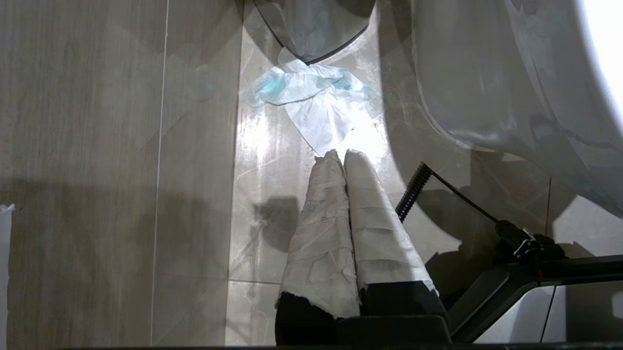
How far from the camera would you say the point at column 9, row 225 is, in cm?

18.2

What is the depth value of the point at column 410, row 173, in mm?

620

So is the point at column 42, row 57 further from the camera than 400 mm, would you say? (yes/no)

No.

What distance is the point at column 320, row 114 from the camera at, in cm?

60.6

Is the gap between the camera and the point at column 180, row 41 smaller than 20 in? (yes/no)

Yes.

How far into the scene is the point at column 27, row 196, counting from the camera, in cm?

19.3

